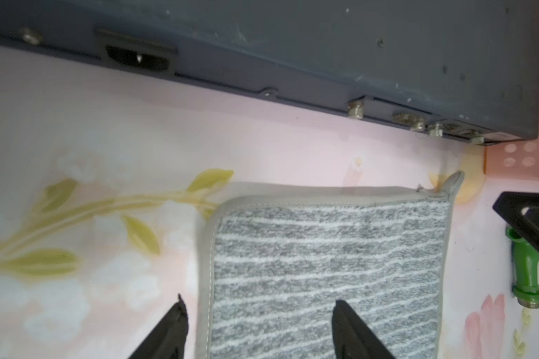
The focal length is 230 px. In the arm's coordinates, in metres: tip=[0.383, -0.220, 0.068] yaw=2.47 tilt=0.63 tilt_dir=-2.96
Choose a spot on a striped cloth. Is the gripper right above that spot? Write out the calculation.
Striped cloth: at (297, 257)
Going straight down, the gripper lands at: (222, 267)
Gap right in the image ≈ 0.057 m
Gap up in the image ≈ -0.002 m
Image right, in the arm's axes = (cos(yaw), sin(yaw)) = (cos(2.47), sin(2.47)) = (-0.783, 0.622)
Image up, in the arm's axes = (-sin(yaw), cos(yaw)) = (-0.622, -0.783)
Move = gap right · image right + gap up · image up = 0.057 · (-0.783, 0.622) + (-0.002) · (-0.622, -0.783) = (-0.043, 0.037) m
Goal = tip + move = (0.383, -0.220) + (-0.043, 0.037) = (0.340, -0.183) m
Length of the move = √((-0.043)² + 0.037²) = 0.057 m
Lined up (within 0.02 m)? 0.057 ≥ 0.02, so no
